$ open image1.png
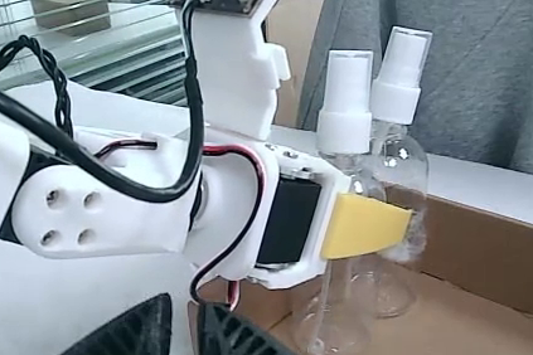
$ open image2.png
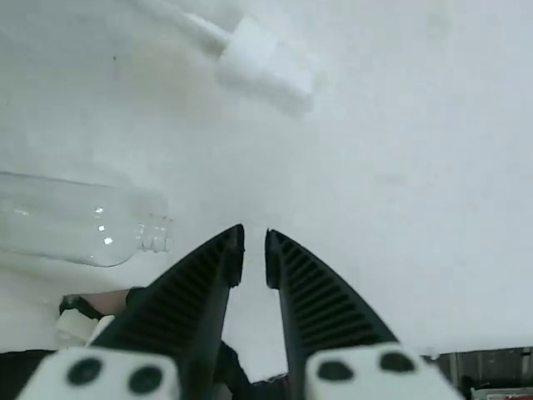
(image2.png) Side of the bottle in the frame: left.
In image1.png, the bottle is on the right.
